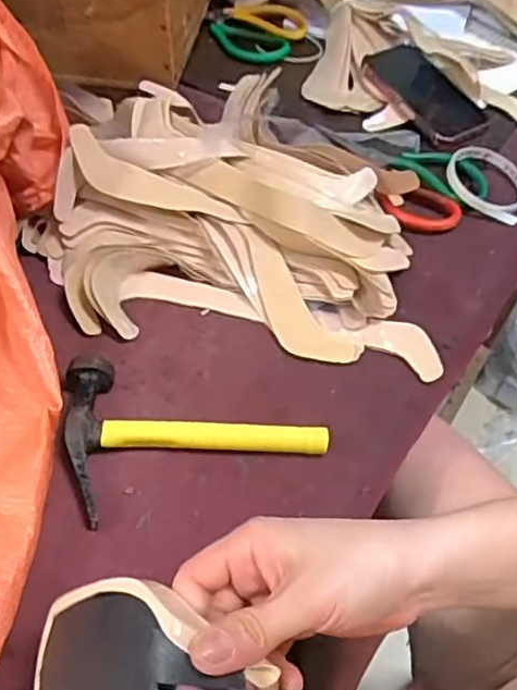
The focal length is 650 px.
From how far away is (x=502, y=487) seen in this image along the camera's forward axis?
583mm

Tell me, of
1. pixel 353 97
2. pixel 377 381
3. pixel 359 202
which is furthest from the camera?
pixel 353 97

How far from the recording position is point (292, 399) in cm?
53.2

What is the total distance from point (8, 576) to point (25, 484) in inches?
2.73

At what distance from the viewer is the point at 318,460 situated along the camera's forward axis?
48.8cm

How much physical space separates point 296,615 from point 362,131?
61.1 cm

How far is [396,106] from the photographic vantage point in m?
0.782

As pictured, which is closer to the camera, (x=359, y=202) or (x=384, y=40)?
(x=359, y=202)

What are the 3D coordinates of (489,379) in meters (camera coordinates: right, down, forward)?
(0.475, 0.084, 1.376)

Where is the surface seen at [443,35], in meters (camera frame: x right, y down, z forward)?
(0.214, -0.346, 0.862)

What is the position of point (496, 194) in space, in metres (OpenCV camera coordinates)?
(0.236, -0.140, 0.703)

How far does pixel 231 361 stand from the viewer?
1.815 feet

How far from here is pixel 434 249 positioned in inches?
25.57

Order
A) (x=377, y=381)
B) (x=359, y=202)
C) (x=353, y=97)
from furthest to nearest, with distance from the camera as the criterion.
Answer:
(x=353, y=97) > (x=359, y=202) > (x=377, y=381)

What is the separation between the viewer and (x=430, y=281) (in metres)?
0.625

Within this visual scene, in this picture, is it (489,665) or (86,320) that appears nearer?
(489,665)

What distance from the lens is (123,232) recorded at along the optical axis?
2.018 feet

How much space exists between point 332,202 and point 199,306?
0.507 feet

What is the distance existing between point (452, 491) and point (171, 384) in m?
0.265

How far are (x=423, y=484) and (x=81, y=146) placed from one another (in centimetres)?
41.8

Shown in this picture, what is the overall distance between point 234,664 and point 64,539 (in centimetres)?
22.0

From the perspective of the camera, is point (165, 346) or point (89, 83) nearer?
point (165, 346)

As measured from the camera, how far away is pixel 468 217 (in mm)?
676
